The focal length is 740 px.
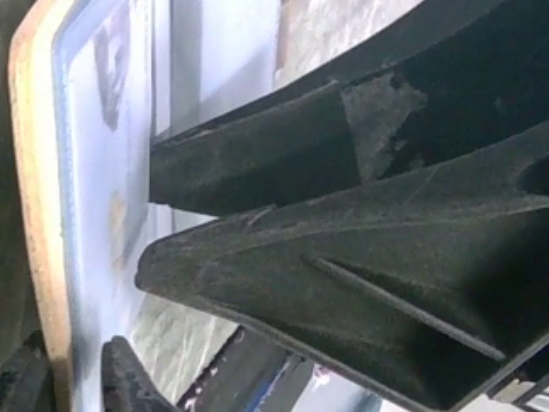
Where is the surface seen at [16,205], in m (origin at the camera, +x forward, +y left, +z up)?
(0.152, 0.055, 0.001)

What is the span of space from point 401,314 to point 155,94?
75 millimetres

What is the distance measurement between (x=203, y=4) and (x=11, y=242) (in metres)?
0.074

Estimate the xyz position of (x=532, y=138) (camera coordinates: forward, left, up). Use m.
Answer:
(0.146, -0.045, 0.012)

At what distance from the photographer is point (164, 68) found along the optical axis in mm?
170

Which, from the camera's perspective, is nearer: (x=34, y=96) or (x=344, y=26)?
(x=34, y=96)

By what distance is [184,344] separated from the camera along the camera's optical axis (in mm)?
270

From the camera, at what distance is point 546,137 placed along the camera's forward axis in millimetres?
145

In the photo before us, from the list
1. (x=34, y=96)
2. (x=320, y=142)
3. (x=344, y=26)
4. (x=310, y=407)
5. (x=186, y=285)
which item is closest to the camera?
(x=34, y=96)

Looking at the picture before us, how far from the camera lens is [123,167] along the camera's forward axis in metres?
0.154

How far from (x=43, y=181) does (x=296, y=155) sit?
79 mm

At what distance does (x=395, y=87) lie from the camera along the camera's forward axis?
17.9cm

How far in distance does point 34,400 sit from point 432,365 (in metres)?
0.104

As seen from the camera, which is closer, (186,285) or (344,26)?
(186,285)

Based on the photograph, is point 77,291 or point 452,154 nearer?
point 77,291

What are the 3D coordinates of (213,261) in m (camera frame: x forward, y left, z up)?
(0.158, 0.013, -0.012)

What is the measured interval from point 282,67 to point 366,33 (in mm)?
126

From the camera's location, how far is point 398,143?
186mm

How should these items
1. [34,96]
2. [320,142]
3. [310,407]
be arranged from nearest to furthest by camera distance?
[34,96], [320,142], [310,407]

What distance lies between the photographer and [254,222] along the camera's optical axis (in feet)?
0.509

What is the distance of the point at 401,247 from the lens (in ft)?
0.527

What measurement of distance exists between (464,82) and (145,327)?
0.118 m

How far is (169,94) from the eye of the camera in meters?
0.175
